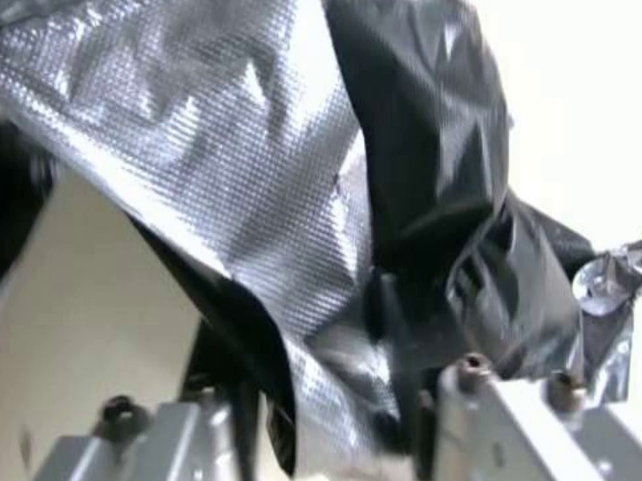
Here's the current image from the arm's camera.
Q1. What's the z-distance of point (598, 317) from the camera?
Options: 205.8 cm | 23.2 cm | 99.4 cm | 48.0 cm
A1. 48.0 cm

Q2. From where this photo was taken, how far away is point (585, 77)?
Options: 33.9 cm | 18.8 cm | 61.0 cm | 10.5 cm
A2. 61.0 cm

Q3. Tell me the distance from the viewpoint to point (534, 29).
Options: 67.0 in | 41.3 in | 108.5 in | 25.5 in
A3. 25.5 in

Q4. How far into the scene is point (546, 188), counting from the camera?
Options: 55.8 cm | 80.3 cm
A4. 55.8 cm

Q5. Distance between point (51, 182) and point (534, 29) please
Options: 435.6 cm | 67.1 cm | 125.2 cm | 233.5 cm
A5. 67.1 cm

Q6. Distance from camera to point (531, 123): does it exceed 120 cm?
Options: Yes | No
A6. No

